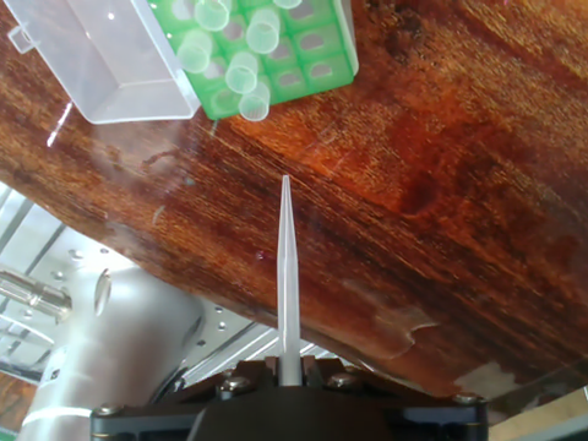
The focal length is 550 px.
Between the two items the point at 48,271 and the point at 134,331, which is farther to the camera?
the point at 48,271

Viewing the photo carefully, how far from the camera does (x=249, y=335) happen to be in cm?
67.5

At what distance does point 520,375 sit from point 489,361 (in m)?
0.053

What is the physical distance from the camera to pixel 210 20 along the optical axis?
0.246 metres

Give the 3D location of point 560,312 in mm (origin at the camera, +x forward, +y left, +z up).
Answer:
(615, -295, -102)

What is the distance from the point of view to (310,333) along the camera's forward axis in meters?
0.671

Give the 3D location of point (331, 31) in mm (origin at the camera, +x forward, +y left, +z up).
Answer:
(261, -18, 90)

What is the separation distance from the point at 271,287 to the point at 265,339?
0.102 m

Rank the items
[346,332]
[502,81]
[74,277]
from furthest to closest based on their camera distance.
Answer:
1. [346,332]
2. [74,277]
3. [502,81]

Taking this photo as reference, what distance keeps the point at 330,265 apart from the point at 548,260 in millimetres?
219

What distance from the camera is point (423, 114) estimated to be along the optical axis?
448mm

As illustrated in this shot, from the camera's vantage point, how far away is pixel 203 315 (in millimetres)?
638

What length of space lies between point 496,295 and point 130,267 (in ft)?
1.291

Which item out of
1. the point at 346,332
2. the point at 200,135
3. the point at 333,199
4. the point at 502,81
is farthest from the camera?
the point at 346,332

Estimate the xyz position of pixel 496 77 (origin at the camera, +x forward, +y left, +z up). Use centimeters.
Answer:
(42.1, -15.5, 10.9)

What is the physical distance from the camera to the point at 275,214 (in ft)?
1.754

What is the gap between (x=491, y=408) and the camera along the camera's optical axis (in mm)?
770

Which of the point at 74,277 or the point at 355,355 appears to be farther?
the point at 355,355

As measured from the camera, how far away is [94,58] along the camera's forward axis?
14.00 inches

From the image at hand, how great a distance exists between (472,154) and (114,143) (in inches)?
12.20

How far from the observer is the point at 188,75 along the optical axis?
28.1 cm

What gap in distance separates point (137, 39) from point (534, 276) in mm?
450

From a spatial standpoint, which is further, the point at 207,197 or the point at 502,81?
the point at 207,197
